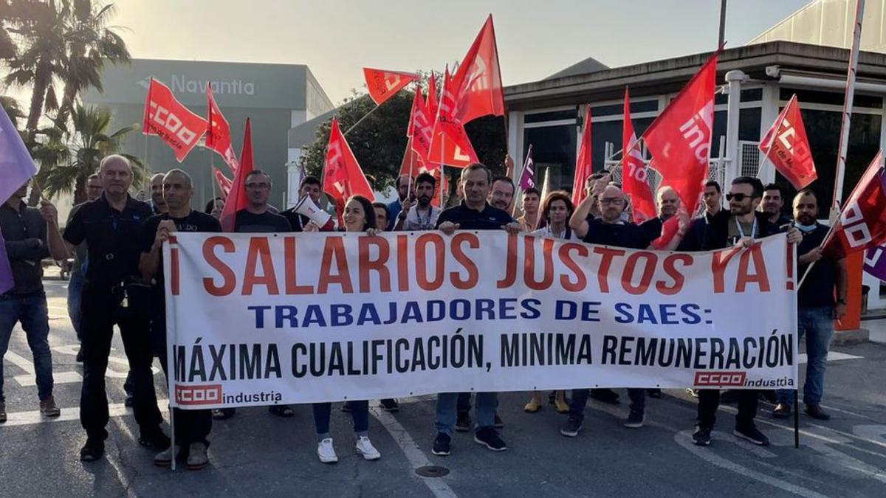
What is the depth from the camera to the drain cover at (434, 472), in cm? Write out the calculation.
Edge pixels: (415, 471), (449, 471)
Actual span parallel to the image plane ≈ 22.5 cm
Span in pixels = 449 - 415 = 34 px
Focal length ≈ 710 px
Depth = focal length × actual span / span in pixels = 710 × 22.5 / 34 = 469.9 cm
